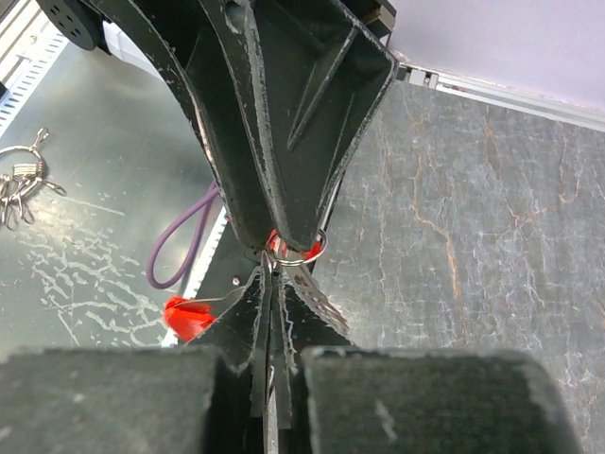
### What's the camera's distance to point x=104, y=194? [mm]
about 508 mm

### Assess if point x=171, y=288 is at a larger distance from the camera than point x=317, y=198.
yes

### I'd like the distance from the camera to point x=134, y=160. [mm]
about 530 mm

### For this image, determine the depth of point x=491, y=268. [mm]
about 493 mm

